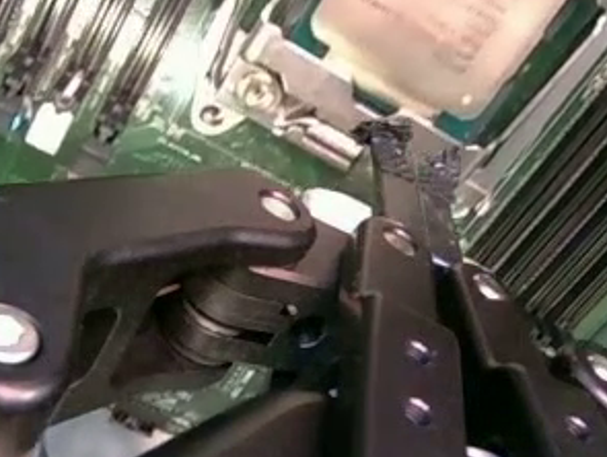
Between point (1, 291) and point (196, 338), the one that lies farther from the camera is point (196, 338).
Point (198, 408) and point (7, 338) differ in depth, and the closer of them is point (7, 338).
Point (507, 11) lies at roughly 16.6 centimetres from the camera.
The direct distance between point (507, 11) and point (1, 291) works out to 12.5 centimetres.
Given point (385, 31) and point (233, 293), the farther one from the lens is point (385, 31).
